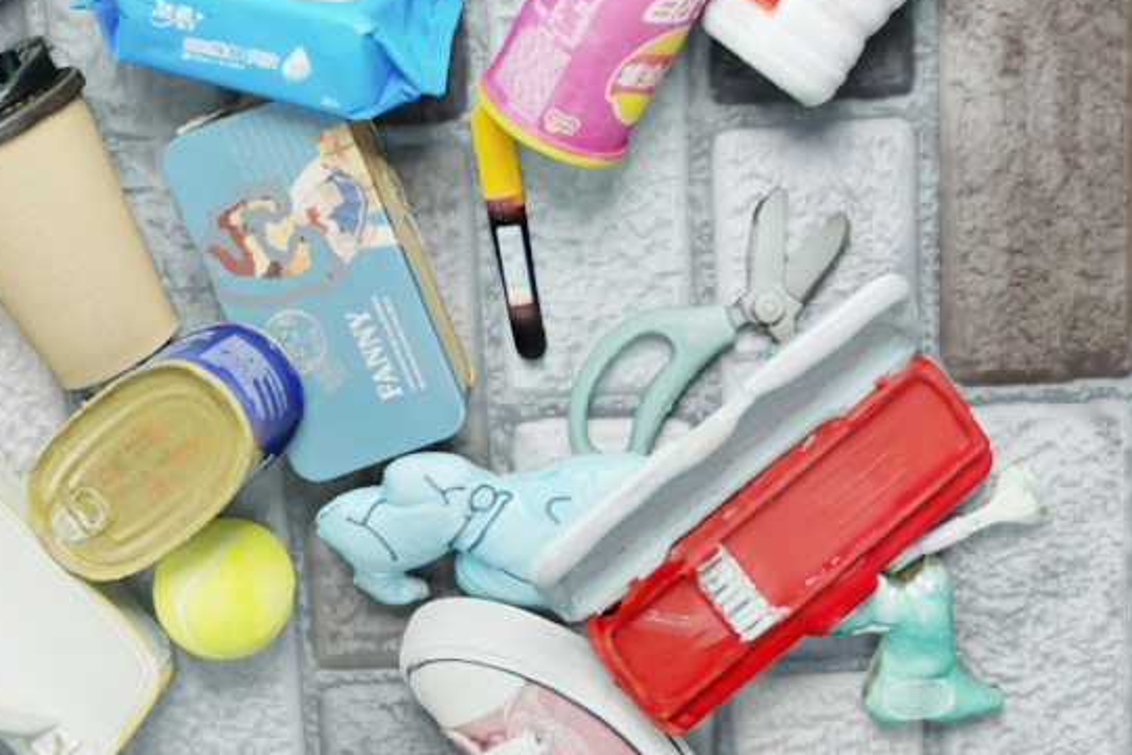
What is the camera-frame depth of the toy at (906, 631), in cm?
89.1
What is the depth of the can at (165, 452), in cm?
84.7
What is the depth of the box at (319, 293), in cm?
86.0
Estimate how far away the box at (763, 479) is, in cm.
83.4
